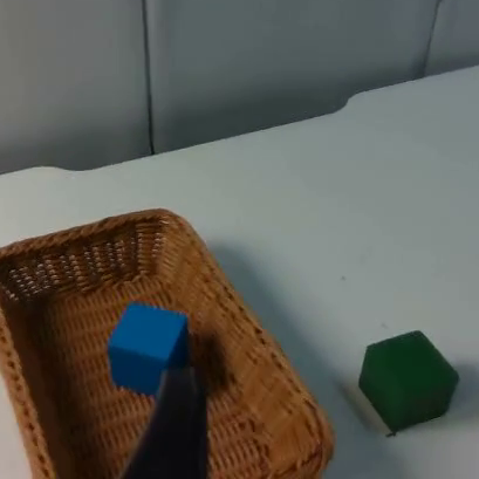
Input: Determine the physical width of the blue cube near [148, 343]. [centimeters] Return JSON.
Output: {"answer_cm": 6.8}
